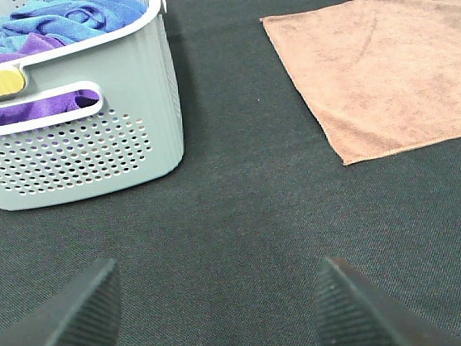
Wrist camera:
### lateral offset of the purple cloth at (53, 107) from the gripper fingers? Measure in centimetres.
15.4 centimetres left

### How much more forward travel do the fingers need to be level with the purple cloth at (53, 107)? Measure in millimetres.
297 millimetres

